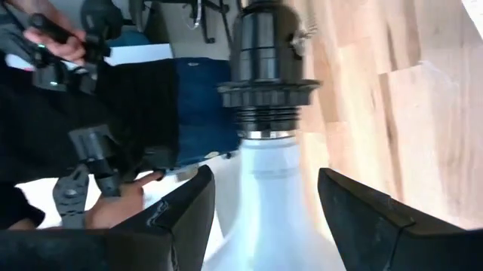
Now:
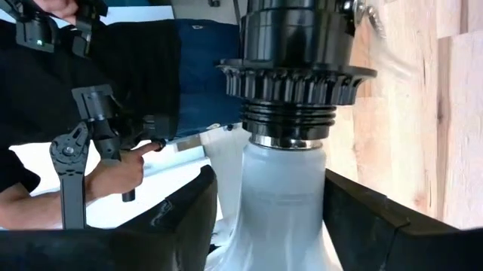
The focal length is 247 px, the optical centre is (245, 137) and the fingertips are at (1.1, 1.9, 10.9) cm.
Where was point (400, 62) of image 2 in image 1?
[355, 93]
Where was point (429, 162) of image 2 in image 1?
[388, 175]
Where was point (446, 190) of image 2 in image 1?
[404, 199]
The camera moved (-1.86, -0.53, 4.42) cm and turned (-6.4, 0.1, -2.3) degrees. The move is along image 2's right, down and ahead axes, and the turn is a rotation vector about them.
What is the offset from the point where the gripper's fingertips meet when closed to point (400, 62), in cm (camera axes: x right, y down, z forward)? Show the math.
Match in image 1: (355, 93)
Lens distortion: small
Corrected for the turn = (355, 93) rotated by (6.4, -0.1, 2.3) degrees = (360, 69)
Disparity in x = 360 - 400 = -40 px
Pixels from centre = 360 - 245 = 115 px
Depth = (focal length * move right - pixels from centre * move ahead) / disparity = (247 * (-1.86) - 115 * 4.42) / (-40) = (-459.42 - 508.3) / (-40) = -967.72 / (-40) = 24.2 cm
Right of the camera ~ 15.4 cm
Down from the camera ~ -7.5 cm
Offset = (right, down, depth) - fingertips = (15.4, -7.5, 24.2) - (1.1, 1.9, 10.9) = (14.3, -9.4, 13.3) cm
Between the fingers? no
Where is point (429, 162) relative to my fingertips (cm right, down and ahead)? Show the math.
Match in image 1: (388, 175)
Lens distortion: small
Corrected for the turn = (388, 175) rotated by (6.4, -0.1, 2.3) degrees = (385, 153)
Disparity in x = 385 - 429 = -44 px
Pixels from centre = 385 - 245 = 140 px
Depth = (focal length * move right - pixels from centre * move ahead) / disparity = (247 * (-1.86) - 140 * 4.42) / (-44) = (-459.42 - 618.8) / (-44) = -1078.22 / (-44) = 24.5 cm
Right of the camera ~ 18.6 cm
Down from the camera ~ 2.6 cm
Offset = (right, down, depth) - fingertips = (18.6, 2.6, 24.5) - (1.1, 1.9, 10.9) = (17.5, 0.7, 13.6) cm
Between the fingers? no
